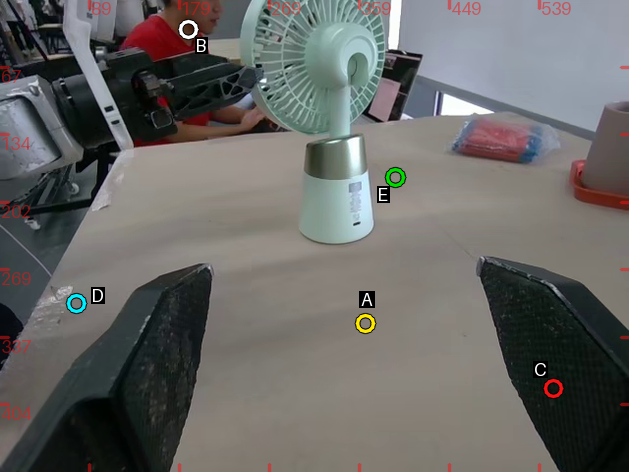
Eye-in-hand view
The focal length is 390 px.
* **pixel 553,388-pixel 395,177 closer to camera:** pixel 553,388
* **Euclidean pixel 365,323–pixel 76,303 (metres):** 0.242
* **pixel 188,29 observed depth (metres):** 1.095
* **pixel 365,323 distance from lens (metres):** 0.290
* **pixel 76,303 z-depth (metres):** 0.324
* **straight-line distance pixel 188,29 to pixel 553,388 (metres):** 1.269
